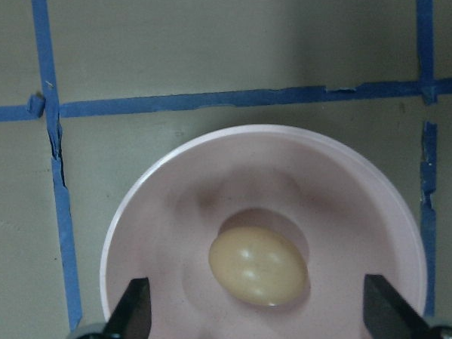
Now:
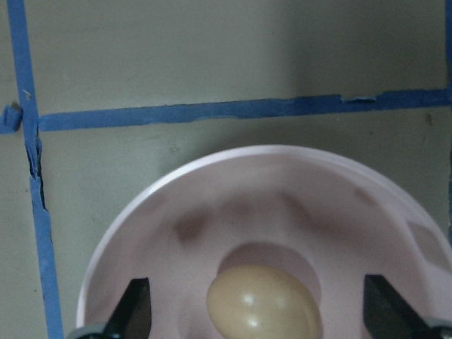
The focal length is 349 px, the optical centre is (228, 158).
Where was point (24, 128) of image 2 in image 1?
[46, 115]
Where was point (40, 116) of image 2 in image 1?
[61, 104]
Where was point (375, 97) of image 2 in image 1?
[355, 88]
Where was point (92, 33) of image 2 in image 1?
[107, 31]
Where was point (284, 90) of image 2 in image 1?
[275, 82]
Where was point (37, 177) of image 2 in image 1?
[58, 158]
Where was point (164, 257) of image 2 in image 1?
[171, 226]
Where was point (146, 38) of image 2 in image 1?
[154, 35]
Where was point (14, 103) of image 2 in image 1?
[38, 93]
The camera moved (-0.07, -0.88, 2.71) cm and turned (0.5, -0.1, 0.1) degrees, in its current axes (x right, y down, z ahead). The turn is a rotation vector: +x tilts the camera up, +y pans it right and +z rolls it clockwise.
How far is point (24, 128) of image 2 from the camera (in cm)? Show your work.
Match in image 1: (46, 115)
Lens distortion: small
Corrected for the turn = (46, 115) rotated by (-0.5, 0.1, -0.1) degrees = (47, 118)
Parallax in x = 47 - 24 = 23 px
Pixels from centre = 47 - 228 = -181 px
Depth = (focal length * move right - pixels from centre * move ahead) / parallax = (349 * (-0.07) - (-181) * 2.71) / 23 = (-24.43 - (-490.51)) / 23 = 466.08 / 23 = 20.3 cm
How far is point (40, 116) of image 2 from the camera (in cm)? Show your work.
Match in image 1: (61, 104)
Lens distortion: small
Corrected for the turn = (61, 104) rotated by (-0.5, 0.1, -0.1) degrees = (62, 107)
Parallax in x = 62 - 40 = 22 px
Pixels from centre = 62 - 228 = -166 px
Depth = (focal length * move right - pixels from centre * move ahead) / parallax = (349 * (-0.07) - (-166) * 2.71) / 22 = (-24.43 - (-449.86)) / 22 = 425.43 / 22 = 19.3 cm
